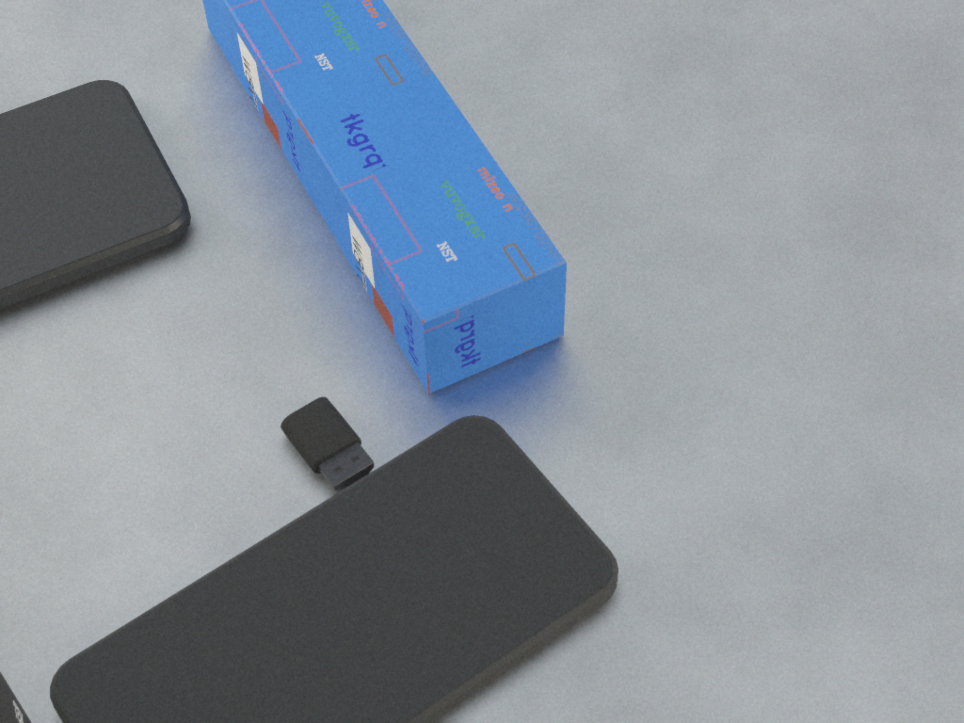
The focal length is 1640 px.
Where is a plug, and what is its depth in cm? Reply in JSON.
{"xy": [328, 443], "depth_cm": 48.7}
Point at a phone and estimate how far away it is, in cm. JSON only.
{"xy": [362, 601], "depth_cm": 45.7}
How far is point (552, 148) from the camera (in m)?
0.56
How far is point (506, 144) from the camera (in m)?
0.56
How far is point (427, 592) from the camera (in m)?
0.46
